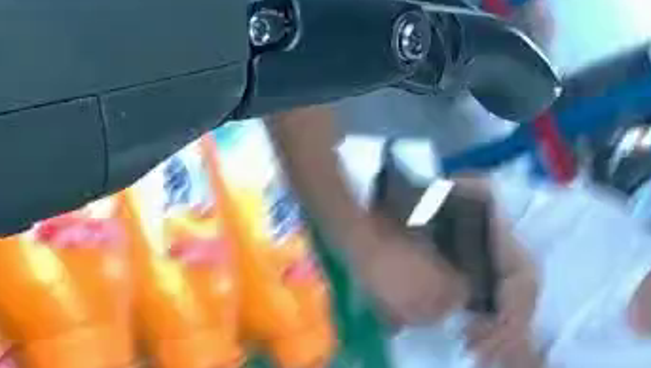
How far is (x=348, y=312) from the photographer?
73.2cm

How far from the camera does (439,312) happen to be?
2.571 feet

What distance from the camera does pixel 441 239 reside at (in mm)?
839

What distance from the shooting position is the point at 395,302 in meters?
0.775
